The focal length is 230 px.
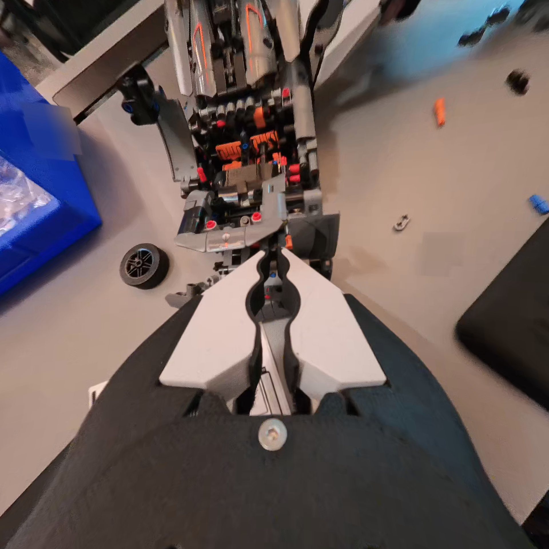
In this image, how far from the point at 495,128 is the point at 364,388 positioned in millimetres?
262

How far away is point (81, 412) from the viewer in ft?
0.632

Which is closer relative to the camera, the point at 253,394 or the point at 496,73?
the point at 253,394

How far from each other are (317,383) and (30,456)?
27.3 centimetres

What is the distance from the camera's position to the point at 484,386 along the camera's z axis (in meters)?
0.144

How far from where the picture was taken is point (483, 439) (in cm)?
13.6

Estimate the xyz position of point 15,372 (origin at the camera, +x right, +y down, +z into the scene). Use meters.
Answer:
(-0.246, 0.093, 0.219)

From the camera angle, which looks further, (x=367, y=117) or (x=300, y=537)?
(x=367, y=117)

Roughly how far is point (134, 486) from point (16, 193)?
38.9 cm

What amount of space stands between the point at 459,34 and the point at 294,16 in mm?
186

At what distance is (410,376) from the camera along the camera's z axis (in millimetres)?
65

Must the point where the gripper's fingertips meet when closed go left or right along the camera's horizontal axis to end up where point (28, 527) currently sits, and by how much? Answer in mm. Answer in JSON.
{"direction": "left", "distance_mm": 44}

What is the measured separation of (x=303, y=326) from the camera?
0.262 feet

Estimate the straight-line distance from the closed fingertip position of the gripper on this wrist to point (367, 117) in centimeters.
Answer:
18.4

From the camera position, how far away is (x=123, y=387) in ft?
0.203

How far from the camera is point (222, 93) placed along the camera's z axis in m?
0.183

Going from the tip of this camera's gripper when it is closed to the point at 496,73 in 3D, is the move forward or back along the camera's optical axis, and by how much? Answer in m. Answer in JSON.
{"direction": "forward", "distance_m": 0.061}

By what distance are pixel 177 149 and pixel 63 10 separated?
1184mm

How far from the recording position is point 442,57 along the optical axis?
23.1cm

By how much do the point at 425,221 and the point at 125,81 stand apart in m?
0.228

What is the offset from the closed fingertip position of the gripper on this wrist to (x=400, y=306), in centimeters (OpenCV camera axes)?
(9.2, 3.9, 1.7)

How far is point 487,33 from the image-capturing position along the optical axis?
0.228 m

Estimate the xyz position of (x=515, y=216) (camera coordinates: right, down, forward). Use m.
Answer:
(0.179, -0.043, 0.171)

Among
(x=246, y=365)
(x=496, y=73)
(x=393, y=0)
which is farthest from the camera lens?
(x=496, y=73)

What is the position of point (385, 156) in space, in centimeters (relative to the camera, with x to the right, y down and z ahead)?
(10.1, -10.7, 21.0)

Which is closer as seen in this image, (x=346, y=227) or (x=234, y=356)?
(x=234, y=356)

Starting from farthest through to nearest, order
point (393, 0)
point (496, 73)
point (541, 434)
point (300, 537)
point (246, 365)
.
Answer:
point (496, 73) > point (393, 0) > point (541, 434) > point (246, 365) > point (300, 537)
